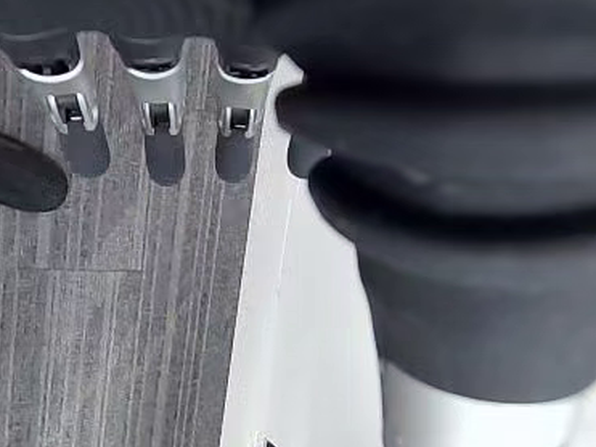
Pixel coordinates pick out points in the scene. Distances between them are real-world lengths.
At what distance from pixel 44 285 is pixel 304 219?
33.1cm

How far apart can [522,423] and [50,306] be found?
23.05 inches

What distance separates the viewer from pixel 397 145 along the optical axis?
5.5 centimetres

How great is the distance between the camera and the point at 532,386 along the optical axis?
0.065m

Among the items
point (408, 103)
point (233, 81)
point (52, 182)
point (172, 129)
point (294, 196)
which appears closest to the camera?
point (408, 103)

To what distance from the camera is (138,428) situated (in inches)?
25.46

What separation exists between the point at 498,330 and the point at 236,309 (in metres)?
0.618

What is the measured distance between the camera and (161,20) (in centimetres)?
7.4

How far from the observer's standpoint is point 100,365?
599 mm

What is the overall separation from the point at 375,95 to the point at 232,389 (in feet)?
2.164

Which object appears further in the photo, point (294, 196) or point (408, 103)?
point (294, 196)

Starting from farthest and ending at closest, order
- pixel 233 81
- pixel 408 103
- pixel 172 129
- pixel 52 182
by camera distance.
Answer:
1. pixel 52 182
2. pixel 172 129
3. pixel 233 81
4. pixel 408 103

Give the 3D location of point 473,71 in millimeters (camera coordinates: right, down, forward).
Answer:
(17, -15, 48)

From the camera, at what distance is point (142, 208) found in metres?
0.559

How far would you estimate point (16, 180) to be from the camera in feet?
1.475

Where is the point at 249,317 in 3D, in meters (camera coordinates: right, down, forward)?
(-0.065, 0.123, 0.640)

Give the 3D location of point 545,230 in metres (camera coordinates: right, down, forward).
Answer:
(0.027, 0.001, 0.055)

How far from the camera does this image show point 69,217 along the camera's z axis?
0.529m

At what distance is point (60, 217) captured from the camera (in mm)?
524

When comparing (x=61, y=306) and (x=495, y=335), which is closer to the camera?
(x=495, y=335)

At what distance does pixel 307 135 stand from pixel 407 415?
0.141 feet

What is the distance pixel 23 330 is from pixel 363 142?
1.983 ft

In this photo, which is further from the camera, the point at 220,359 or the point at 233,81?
the point at 220,359
